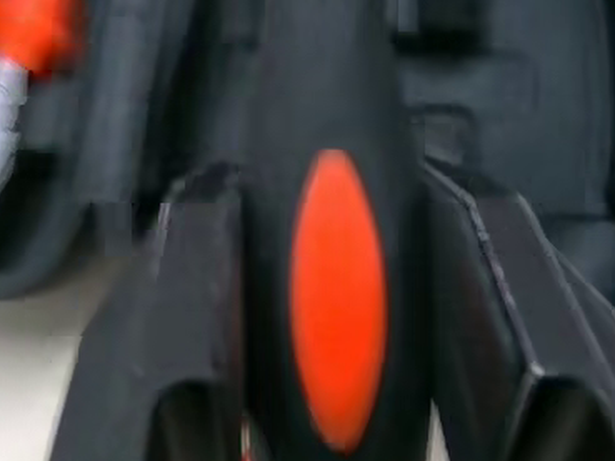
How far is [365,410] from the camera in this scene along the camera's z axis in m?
0.074

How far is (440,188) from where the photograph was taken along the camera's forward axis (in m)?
0.078

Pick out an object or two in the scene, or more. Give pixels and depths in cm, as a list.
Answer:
- screwdriver (334, 278): 7.3 cm

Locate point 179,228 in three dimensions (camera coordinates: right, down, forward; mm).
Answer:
(-14, 0, 70)

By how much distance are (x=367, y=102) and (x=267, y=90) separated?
13 mm

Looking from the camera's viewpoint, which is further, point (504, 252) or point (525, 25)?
point (525, 25)

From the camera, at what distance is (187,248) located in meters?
0.068

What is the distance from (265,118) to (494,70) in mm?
141

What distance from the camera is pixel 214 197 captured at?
7.7cm

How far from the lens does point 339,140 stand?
0.078 metres

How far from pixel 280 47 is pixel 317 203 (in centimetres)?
2.2

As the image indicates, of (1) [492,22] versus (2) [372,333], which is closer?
(2) [372,333]

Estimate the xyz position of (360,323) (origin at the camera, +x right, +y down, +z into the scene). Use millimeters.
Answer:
(6, 10, 73)

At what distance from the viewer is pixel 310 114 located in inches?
3.10

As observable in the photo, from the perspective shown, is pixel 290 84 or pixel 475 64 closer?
pixel 290 84

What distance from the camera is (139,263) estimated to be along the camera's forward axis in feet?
0.217

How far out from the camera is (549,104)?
0.655ft
